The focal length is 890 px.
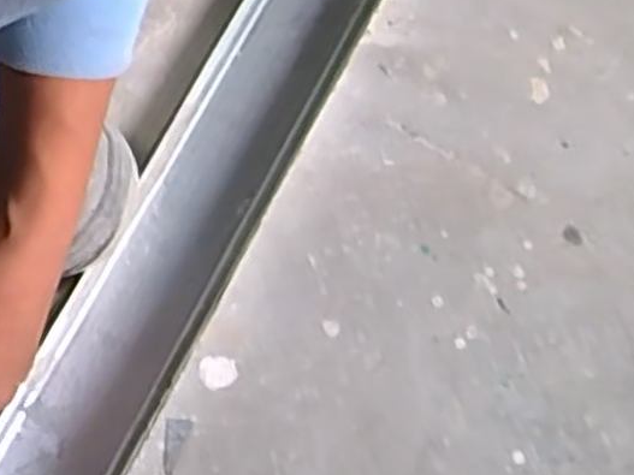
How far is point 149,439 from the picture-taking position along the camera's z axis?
0.514 metres

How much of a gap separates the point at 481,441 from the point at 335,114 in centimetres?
21.6

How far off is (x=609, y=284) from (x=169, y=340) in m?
0.276

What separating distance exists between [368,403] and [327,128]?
0.574 ft

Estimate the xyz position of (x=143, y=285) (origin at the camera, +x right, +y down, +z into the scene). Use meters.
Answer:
(-0.108, 0.030, 0.548)

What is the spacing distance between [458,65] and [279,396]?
0.258 m

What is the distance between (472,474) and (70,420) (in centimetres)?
23.2

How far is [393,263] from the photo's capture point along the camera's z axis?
1.913ft

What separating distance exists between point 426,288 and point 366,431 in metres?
0.097

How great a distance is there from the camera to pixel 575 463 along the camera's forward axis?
0.578 metres

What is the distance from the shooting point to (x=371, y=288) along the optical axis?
575 mm

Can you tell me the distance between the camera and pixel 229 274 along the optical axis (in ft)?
1.829

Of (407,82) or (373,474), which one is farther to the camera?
(407,82)

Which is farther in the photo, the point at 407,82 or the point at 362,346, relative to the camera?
the point at 407,82

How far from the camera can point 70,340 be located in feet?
1.728

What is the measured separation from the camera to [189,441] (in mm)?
518

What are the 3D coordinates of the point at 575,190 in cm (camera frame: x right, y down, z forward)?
(15.6, -3.1, 63.0)

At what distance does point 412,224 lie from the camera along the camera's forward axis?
1.949 ft

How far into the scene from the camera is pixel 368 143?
604 mm

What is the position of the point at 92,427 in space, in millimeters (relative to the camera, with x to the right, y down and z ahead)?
(-132, 112, 514)
